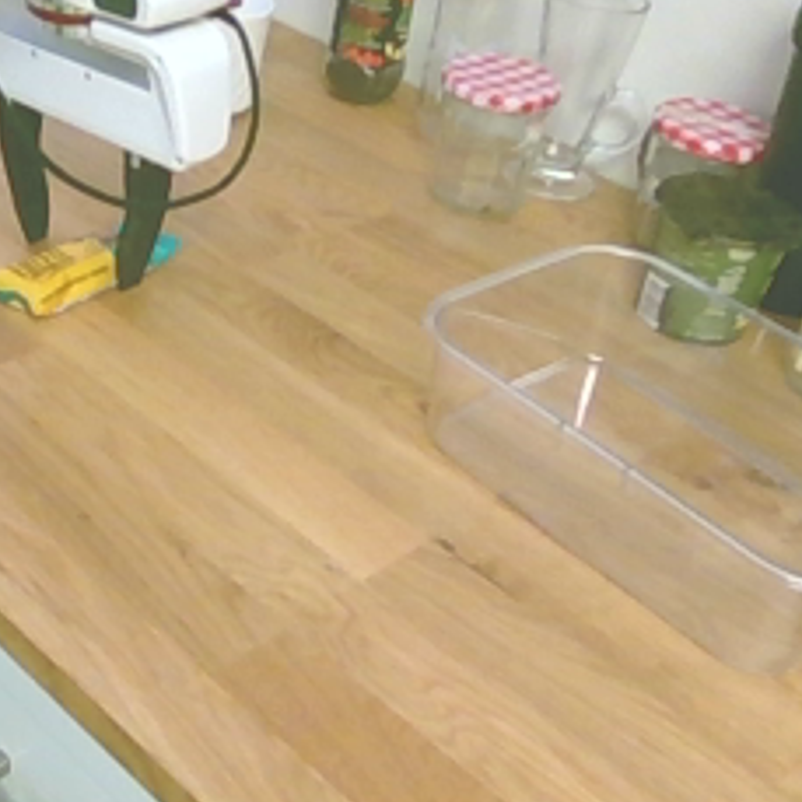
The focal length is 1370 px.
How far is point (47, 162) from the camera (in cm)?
86.0
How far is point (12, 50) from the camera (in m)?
0.801
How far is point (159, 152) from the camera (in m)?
0.752
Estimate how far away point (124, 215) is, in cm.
80.4
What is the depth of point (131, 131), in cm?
76.0
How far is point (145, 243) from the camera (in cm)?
81.9
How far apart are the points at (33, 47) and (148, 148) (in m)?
0.099
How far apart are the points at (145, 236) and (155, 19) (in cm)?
15.1
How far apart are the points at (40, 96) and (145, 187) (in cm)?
8.5
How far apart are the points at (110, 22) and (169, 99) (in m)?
0.051
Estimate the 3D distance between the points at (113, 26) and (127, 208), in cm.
11.4
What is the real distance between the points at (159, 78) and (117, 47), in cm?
3.5
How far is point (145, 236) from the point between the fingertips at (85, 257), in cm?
6.4
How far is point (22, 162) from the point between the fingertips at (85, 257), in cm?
7.0
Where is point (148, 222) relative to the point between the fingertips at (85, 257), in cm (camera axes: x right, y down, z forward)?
4.3, -1.3, -5.6
